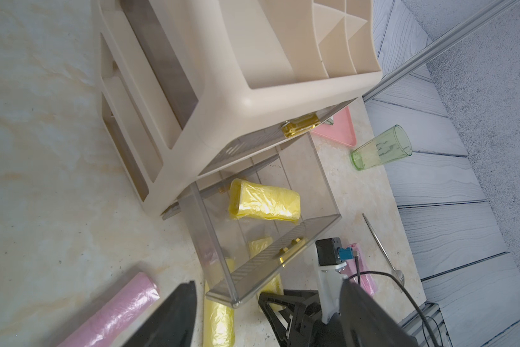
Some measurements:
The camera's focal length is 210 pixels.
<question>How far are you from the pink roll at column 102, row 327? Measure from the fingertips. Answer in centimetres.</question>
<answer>That's about 21.4cm.</answer>
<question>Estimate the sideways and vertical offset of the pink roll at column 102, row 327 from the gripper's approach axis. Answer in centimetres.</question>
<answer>The gripper should go 15.7cm to the left and 13.5cm down.</answer>
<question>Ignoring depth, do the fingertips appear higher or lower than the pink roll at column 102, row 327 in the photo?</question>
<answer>The fingertips are higher in the photo.</answer>
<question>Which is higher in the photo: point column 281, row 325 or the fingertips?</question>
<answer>The fingertips are higher in the photo.</answer>
